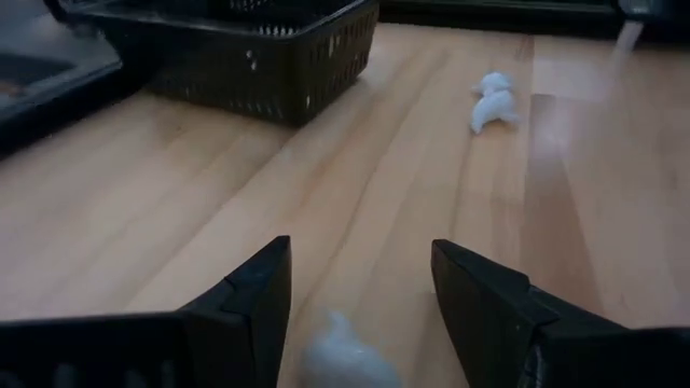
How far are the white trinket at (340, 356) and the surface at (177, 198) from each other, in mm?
102 mm
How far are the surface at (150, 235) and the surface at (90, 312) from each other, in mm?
34 mm
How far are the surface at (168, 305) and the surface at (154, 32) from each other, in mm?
150 mm
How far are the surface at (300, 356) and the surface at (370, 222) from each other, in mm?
57 mm
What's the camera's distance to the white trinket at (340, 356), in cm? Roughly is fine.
10 cm
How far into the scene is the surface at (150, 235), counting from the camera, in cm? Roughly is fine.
14 cm
